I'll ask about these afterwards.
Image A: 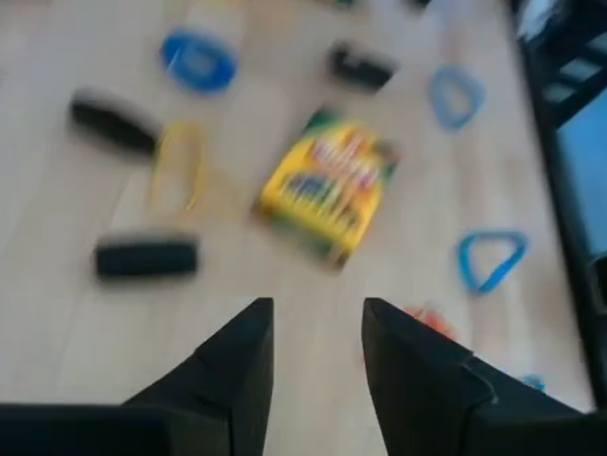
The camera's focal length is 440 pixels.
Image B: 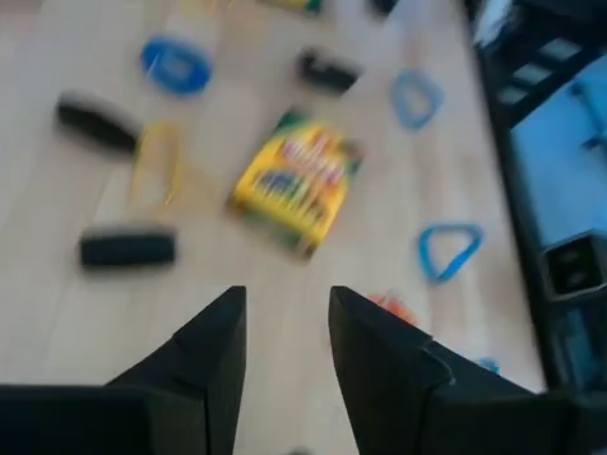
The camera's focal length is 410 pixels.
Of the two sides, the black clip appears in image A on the left.
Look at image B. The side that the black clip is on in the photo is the left.
